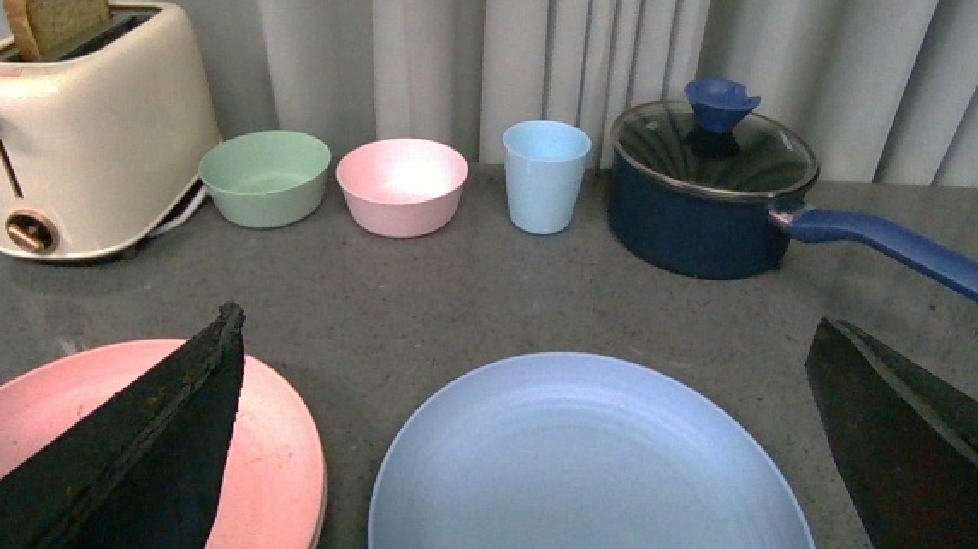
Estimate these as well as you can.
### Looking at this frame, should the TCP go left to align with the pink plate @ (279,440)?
yep

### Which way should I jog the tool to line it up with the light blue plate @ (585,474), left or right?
right

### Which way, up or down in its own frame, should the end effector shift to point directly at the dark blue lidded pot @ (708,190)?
down

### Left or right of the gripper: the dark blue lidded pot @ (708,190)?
right

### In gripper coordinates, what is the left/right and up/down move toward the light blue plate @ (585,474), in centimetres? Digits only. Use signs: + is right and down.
6.0, 27.0

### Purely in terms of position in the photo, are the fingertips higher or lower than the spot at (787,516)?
higher

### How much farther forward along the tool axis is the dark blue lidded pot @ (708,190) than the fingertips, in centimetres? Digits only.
36.3

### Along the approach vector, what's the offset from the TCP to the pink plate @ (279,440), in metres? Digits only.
0.184

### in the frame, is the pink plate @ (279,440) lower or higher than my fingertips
lower

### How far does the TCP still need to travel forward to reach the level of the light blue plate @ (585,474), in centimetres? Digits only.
17.9

